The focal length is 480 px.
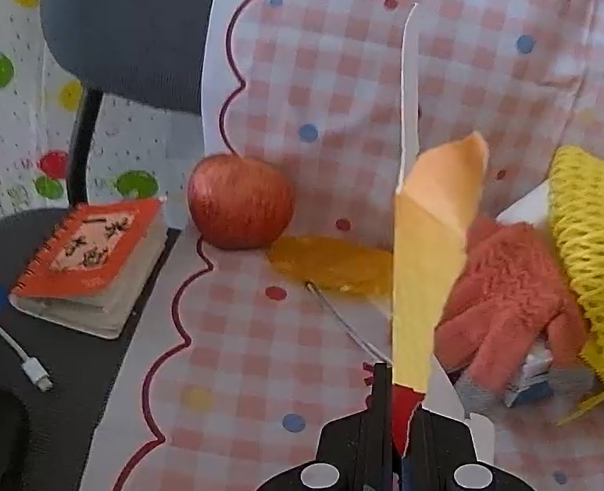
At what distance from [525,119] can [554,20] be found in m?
0.082

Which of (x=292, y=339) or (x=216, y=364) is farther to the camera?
(x=292, y=339)

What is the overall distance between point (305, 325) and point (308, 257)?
2.83 inches

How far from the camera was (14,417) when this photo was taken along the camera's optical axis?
0.189 metres

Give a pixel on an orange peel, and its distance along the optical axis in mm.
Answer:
[330, 264], 358 mm

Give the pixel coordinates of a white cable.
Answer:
(25, 358)

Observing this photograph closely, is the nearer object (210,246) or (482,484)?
(482,484)

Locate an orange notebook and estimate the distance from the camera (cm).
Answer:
(95, 264), 27.1 cm

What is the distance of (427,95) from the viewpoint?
12.81 inches

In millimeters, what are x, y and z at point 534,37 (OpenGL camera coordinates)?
(163, 155, -300)

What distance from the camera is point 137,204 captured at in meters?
0.326

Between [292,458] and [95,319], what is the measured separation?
0.443 ft

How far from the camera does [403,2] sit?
11.83 inches

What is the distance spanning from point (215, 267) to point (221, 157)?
81 mm

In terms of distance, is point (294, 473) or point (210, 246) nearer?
point (294, 473)

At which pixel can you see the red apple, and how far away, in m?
(241, 202), 0.339 m

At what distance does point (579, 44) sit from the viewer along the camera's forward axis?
30.7 centimetres

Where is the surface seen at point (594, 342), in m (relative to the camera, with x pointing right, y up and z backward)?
(0.166, -0.056, -0.237)

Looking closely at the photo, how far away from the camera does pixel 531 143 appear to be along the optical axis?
0.348 m

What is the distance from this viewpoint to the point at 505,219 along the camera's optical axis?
35.9 centimetres

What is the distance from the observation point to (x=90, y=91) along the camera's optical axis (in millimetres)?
352

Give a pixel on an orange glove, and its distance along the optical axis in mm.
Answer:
(498, 323), 254 mm
